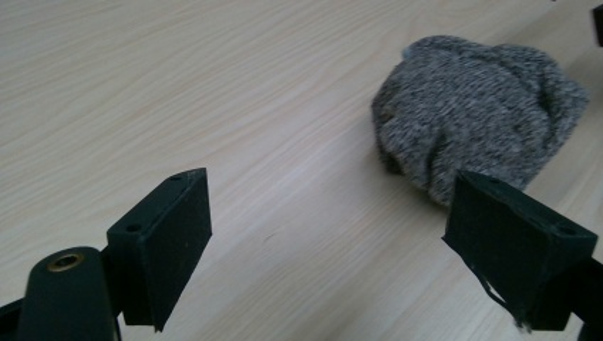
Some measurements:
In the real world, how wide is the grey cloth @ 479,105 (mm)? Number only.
88
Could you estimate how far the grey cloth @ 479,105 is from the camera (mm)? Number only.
151
